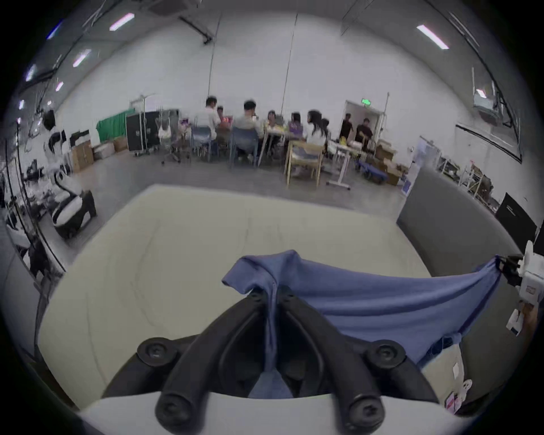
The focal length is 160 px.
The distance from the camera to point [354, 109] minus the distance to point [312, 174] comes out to 4.3 ft.
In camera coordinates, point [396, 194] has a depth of 11.2 ft.
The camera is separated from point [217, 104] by 14.2 ft.
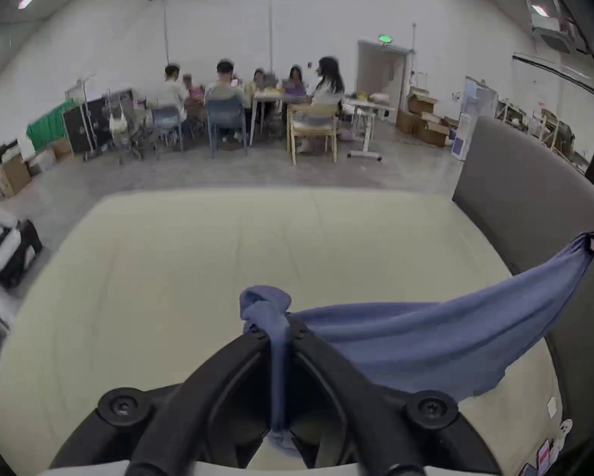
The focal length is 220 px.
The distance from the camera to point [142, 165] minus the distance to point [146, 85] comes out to -4.0 ft.
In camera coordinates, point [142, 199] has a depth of 2.9 ft.
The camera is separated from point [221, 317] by 1.6 ft.
